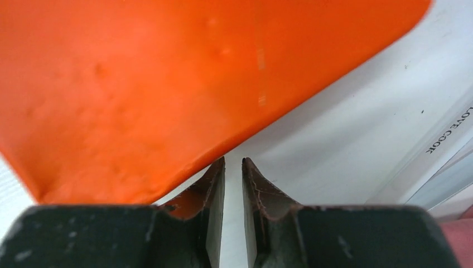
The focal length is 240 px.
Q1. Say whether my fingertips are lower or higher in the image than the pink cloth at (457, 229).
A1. The fingertips are higher in the image.

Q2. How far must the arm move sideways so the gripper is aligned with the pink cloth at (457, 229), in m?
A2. 0.149 m to the right.

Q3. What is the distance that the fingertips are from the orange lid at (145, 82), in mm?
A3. About 77 mm from the orange lid at (145, 82).

